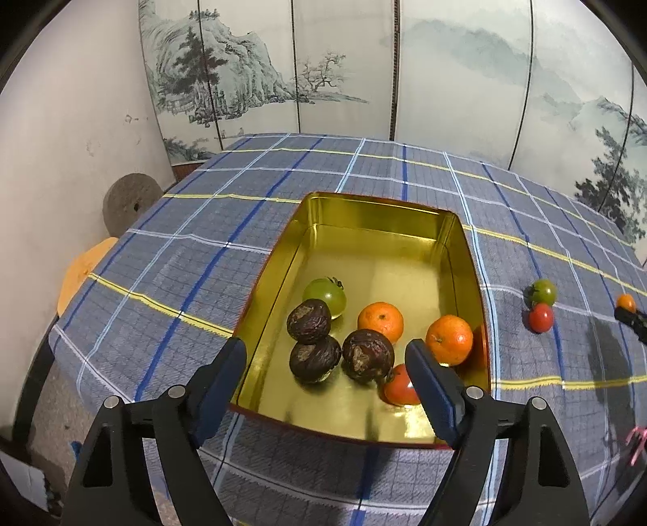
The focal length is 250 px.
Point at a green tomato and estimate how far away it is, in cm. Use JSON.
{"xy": [325, 295], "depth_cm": 19.9}
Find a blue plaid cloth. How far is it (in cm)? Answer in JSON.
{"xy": [226, 226], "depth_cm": 32.2}
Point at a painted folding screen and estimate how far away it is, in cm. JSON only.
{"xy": [343, 69], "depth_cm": 72.3}
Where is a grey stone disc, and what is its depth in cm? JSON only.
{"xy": [132, 202], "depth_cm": 113.3}
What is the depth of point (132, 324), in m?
0.214
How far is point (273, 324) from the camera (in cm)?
21.5
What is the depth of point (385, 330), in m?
0.181
